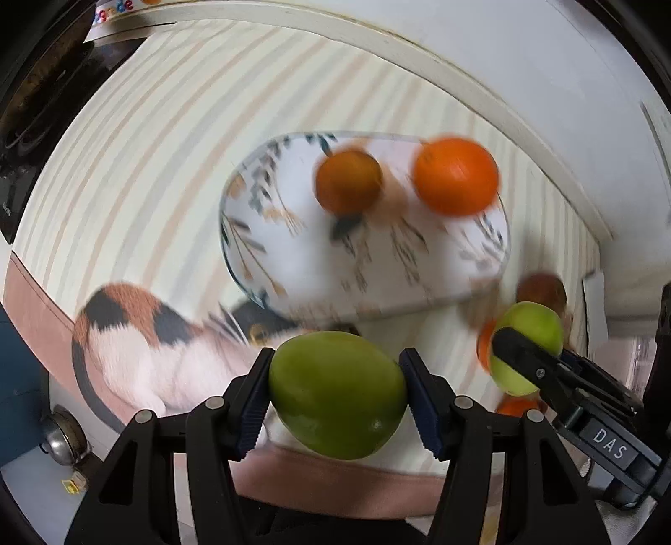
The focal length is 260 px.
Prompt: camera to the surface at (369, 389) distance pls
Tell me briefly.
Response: The estimated depth of the surface at (369, 389) from the camera is 86 mm.

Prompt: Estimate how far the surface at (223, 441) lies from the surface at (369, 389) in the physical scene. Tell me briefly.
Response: distance from the surface at (369, 389) to the surface at (223, 441) is roughly 53 mm

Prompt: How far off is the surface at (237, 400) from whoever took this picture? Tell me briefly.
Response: The distance between the lens and the surface at (237, 400) is 75 mm.

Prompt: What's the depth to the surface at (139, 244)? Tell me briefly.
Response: Seen from the camera, the surface at (139, 244) lies at a depth of 184 mm.

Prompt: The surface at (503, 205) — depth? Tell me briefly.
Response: The surface at (503, 205) sits 277 mm from the camera.

